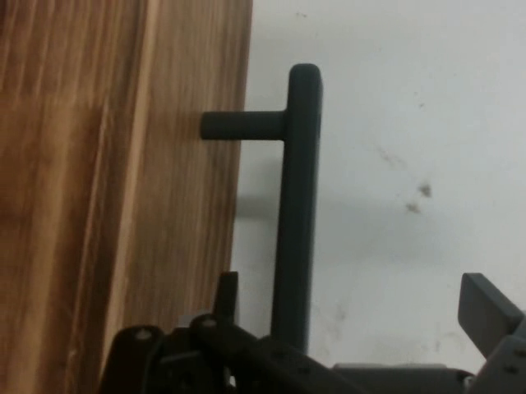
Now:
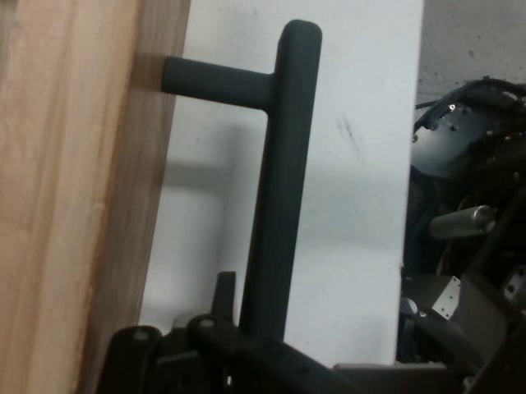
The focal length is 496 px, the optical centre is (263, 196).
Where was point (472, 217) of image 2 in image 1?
out of view
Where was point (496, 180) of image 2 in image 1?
out of view
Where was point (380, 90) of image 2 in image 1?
out of view
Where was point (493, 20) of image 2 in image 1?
out of view
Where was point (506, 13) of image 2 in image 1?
out of view
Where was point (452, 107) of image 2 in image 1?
out of view
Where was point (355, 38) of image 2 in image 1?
out of view
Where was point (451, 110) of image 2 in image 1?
out of view
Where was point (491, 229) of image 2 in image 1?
out of view
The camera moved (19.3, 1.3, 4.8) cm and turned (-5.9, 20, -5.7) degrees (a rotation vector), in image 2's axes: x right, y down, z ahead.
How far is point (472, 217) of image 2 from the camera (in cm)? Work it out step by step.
Same point in image 1: out of view, so can't triangulate
Depth ≈ 59.5 cm
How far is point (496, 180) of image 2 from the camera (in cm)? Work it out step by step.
Same point in image 1: out of view, so can't triangulate
Depth ≈ 65.3 cm
